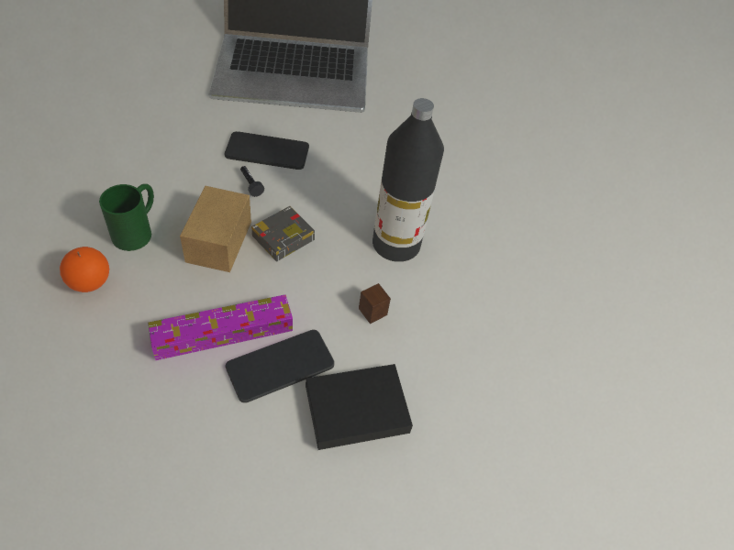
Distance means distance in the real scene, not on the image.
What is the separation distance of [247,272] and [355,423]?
1.109 ft

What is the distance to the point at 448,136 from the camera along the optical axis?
1.407 m

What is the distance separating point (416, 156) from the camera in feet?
3.294

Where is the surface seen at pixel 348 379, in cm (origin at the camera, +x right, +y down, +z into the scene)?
(-2.8, 15.7, 101.4)

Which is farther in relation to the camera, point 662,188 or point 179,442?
point 662,188

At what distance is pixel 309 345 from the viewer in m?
1.069

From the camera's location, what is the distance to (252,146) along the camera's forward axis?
4.349 feet

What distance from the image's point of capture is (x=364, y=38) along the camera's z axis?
153.7 cm

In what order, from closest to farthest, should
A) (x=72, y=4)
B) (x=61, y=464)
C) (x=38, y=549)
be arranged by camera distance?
(x=38, y=549) → (x=61, y=464) → (x=72, y=4)

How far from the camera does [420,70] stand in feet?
5.030

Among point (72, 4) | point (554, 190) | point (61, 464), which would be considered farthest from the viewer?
point (72, 4)

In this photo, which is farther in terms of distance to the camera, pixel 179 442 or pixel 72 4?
pixel 72 4

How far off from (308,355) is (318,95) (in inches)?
24.60

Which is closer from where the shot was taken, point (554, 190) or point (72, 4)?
point (554, 190)

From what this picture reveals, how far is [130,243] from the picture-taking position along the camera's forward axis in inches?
44.99

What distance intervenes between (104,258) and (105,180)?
23.0cm

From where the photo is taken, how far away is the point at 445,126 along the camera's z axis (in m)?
1.425

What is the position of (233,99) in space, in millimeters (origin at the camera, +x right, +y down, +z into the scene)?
(-277, -364, 1407)

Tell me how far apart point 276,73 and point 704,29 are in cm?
111.3

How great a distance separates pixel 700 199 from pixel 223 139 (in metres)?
0.959

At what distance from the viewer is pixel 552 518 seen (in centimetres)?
94.6

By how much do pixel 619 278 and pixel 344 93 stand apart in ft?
2.214

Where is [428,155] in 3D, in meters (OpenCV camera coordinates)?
(0.092, -0.178, 1.008)
